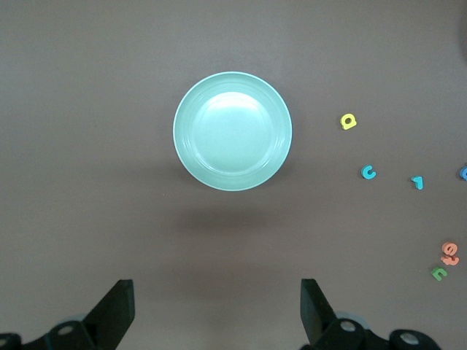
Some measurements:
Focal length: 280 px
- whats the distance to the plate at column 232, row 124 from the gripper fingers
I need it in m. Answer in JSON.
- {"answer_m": 0.359}
